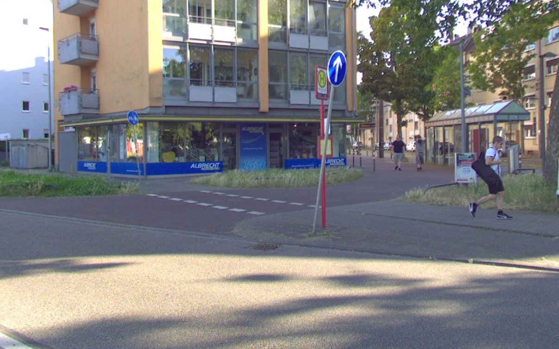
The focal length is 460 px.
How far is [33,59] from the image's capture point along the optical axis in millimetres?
45473

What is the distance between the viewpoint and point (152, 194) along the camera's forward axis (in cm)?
1528

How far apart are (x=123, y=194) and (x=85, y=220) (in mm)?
4939

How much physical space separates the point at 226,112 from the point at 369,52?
48.8 ft

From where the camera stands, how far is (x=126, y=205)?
12797mm

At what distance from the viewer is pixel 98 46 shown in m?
23.6

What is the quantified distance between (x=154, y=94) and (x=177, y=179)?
3836 mm

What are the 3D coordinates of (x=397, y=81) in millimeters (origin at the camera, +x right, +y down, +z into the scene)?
(8314, -6394, 32258)

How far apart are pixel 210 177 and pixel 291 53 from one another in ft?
23.4

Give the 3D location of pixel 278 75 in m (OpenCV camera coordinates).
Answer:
(-0.04, -5.05, 23.86)

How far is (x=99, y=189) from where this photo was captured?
15332 millimetres

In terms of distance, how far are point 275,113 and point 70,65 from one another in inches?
465

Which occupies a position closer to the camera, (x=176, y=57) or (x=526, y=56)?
(x=176, y=57)

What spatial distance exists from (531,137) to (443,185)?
1341 inches

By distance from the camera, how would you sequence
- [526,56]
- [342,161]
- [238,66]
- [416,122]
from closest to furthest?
[238,66], [342,161], [526,56], [416,122]

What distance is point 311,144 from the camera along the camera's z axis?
85.6 feet

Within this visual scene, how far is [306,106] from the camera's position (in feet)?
75.2

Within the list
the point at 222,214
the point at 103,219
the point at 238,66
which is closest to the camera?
the point at 103,219

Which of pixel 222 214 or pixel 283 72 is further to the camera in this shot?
pixel 283 72

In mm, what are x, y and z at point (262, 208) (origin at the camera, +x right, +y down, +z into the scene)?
(-436, 841, 12019)

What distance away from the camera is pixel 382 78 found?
1239 inches

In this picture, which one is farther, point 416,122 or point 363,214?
point 416,122

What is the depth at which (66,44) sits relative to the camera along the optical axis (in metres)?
23.8
